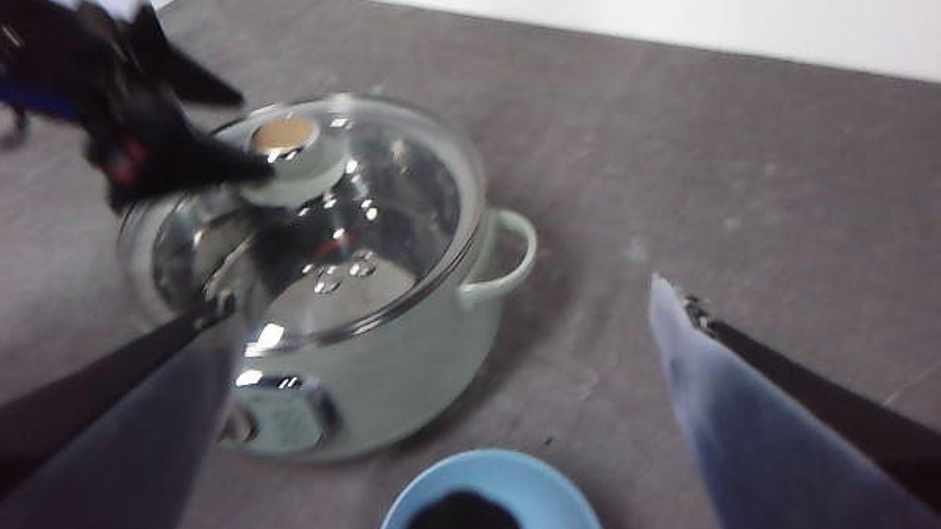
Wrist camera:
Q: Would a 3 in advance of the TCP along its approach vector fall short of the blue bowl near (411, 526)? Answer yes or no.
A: yes
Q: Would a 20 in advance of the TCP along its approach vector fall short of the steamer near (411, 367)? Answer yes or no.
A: no
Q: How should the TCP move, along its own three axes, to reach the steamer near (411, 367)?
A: 2.4 cm left / 18.1 cm down / 22.8 cm forward
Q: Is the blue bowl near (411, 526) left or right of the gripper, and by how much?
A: 2.2 cm left
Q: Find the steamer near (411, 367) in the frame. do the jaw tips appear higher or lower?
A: higher
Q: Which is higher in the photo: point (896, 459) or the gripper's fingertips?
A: the gripper's fingertips
